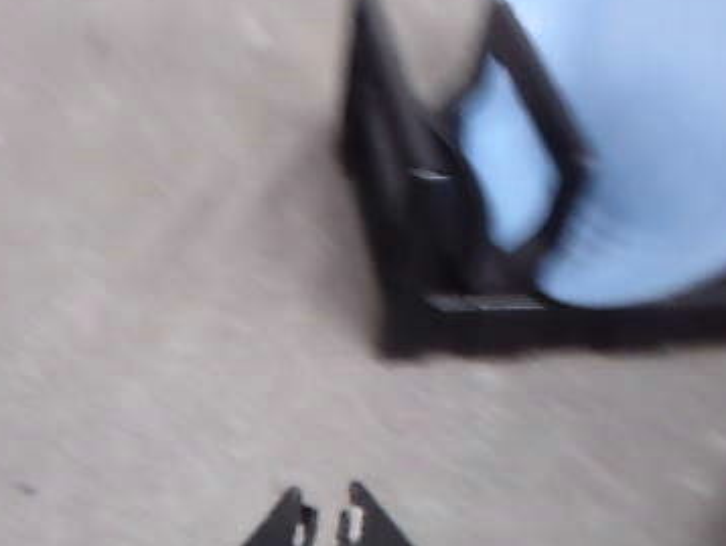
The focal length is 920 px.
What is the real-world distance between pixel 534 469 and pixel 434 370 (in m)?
0.05

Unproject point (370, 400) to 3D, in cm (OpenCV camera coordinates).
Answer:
(0.2, 4.2, 29.9)

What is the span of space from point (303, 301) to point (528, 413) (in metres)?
0.09

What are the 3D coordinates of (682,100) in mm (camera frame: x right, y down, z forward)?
(106, -57, 314)

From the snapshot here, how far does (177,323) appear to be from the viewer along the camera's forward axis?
1.033ft

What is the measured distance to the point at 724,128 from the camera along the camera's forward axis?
0.953ft

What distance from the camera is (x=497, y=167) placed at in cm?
36.3

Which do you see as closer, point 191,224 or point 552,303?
point 552,303

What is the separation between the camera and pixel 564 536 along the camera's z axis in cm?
27.0

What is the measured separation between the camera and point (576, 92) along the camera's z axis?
368 mm

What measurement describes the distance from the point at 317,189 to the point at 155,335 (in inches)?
4.09

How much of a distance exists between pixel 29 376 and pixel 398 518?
0.410 feet

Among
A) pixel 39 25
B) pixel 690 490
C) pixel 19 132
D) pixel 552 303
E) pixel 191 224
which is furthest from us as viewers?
pixel 39 25

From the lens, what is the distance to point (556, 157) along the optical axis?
0.29 m

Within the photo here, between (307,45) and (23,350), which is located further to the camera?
(307,45)

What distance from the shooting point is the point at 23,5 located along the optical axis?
46.5cm

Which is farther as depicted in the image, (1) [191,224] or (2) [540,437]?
(1) [191,224]

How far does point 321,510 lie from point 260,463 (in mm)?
166

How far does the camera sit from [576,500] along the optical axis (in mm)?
280

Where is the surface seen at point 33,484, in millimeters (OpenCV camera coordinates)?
(-95, 61, 261)

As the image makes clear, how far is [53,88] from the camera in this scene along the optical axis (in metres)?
0.41

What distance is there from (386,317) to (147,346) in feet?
0.27

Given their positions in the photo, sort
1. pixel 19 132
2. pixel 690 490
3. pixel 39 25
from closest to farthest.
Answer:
pixel 690 490
pixel 19 132
pixel 39 25
